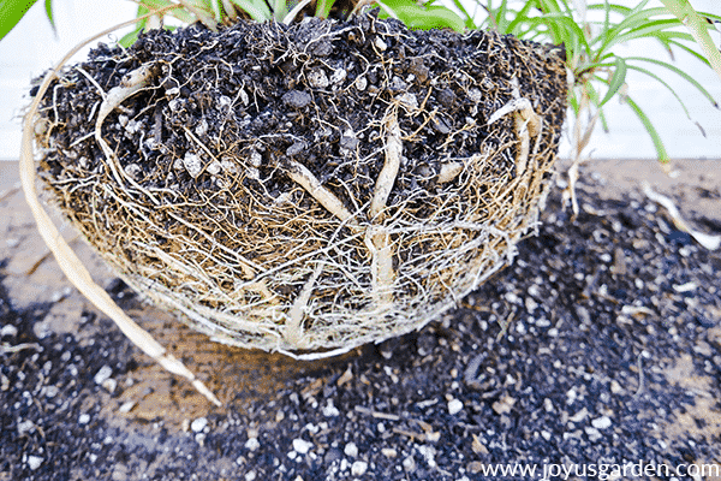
Question: Work out how far the white root at (x=70, y=255) is from the camera's viewpoint. Report lengths in mm. Leave out the unit.
Answer: 250

Question: How far from the camera would you say pixel (x=200, y=227) is, in mm? Leave out the unit.
Answer: 244

Question: Distance of the white root at (x=70, y=255) relative to pixel (x=421, y=71), in mm? Leave out the unit.
Answer: 153

Question: Need the closer of pixel (x=224, y=369) and pixel (x=289, y=183) to the camera.
Answer: pixel (x=289, y=183)

